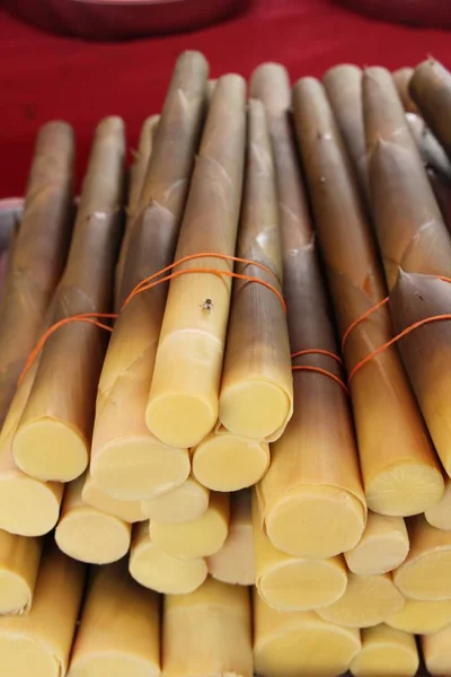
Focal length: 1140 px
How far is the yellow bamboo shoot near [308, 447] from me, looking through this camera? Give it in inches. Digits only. 22.7
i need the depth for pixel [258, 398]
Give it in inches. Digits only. 21.7
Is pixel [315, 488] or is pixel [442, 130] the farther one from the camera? pixel [442, 130]
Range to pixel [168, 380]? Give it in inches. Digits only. 21.6
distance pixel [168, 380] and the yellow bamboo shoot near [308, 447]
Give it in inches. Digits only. 3.3
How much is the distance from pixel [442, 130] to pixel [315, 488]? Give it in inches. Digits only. 11.9
